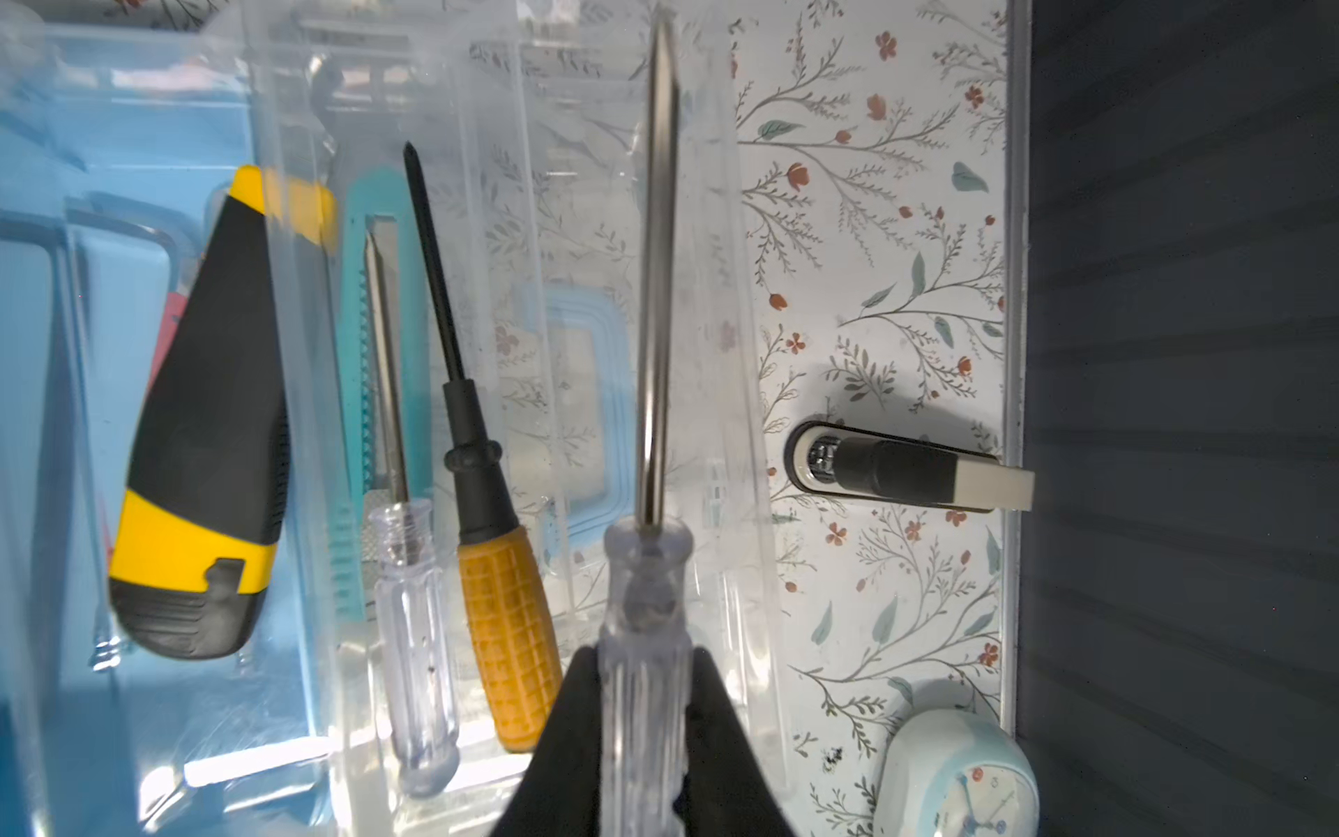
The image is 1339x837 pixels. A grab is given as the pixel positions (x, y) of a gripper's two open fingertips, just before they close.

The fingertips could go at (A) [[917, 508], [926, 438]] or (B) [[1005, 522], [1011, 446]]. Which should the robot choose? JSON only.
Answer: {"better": "A", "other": "slips"}

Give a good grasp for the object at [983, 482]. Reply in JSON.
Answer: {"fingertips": [[921, 516], [930, 431]]}

